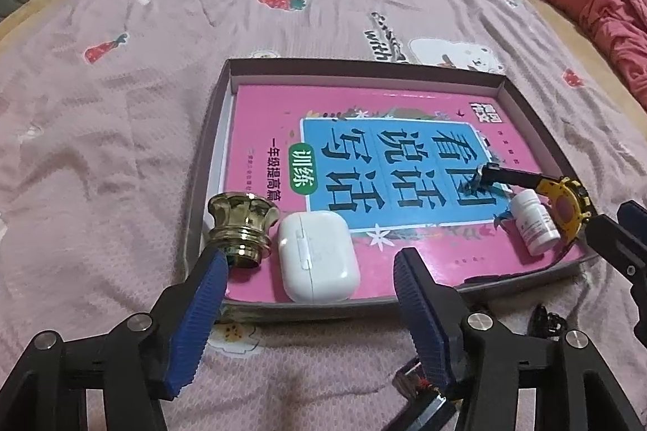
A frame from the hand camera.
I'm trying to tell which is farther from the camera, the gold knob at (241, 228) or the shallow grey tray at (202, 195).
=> The shallow grey tray
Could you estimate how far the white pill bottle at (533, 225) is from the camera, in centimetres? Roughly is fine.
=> 21 centimetres
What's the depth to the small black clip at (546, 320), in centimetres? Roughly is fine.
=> 18 centimetres
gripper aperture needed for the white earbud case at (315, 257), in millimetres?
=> 43 millimetres
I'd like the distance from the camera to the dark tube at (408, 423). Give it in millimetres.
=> 137 millimetres
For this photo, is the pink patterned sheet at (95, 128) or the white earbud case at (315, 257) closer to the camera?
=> The white earbud case
